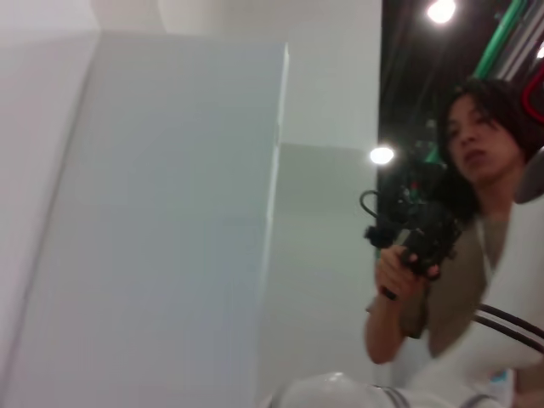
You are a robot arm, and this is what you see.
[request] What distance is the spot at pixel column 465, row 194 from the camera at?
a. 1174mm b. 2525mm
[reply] a.
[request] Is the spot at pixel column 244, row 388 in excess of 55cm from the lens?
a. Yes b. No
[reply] a.
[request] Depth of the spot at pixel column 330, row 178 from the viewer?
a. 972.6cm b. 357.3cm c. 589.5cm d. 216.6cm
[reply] d.
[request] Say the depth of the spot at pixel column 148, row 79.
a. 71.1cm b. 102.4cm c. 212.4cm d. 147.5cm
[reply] b.
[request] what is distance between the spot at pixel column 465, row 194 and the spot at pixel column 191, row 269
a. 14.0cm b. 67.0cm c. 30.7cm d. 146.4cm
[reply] b.
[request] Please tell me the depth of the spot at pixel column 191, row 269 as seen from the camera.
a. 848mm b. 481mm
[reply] a.
